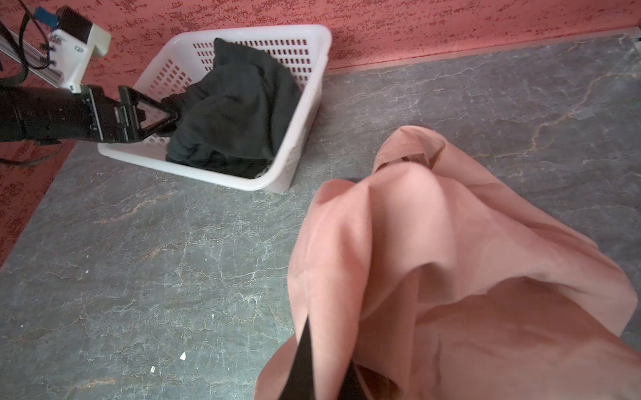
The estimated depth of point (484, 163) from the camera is 31.2 cm.
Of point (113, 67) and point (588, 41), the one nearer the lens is point (588, 41).
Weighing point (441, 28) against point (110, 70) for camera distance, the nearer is point (441, 28).
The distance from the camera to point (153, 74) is 41.6 cm.
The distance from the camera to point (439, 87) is 37.3 cm.
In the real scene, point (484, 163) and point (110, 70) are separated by 81.6 cm, point to point.
